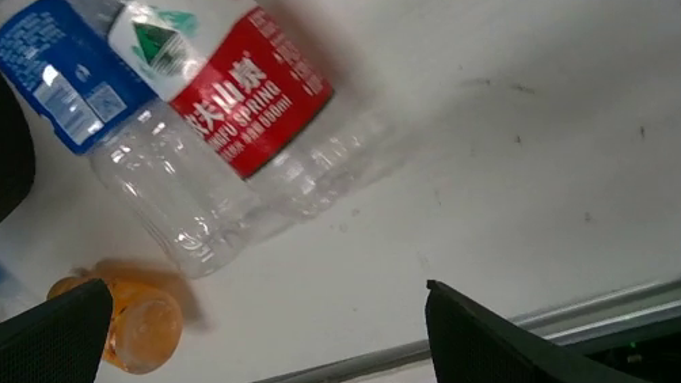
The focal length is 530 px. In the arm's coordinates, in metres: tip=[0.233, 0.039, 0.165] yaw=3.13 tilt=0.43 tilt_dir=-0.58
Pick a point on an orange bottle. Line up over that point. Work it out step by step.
Orange bottle: at (145, 327)
Where the gripper would land: (390, 82)
Error right in the image ≈ -0.143 m
Error up in the image ≈ -0.186 m
Image right, in the arm's axes = (cos(yaw), sin(yaw)) = (cos(3.13), sin(3.13)) = (-1.000, 0.012)
Image up, in the arm's axes = (-sin(yaw), cos(yaw)) = (-0.012, -1.000)
Move = error right * image right + error up * image up = -0.143 * (-1.000, 0.012) + (-0.186) * (-0.012, -1.000) = (0.145, 0.184) m
Target = tip + move = (0.233, 0.039) + (0.145, 0.184) = (0.378, 0.223) m
Distance to move = sqrt(0.145^2 + 0.184^2) = 0.234 m
Lined up before moving (within 0.02 m)? 0.234 >= 0.02, so no
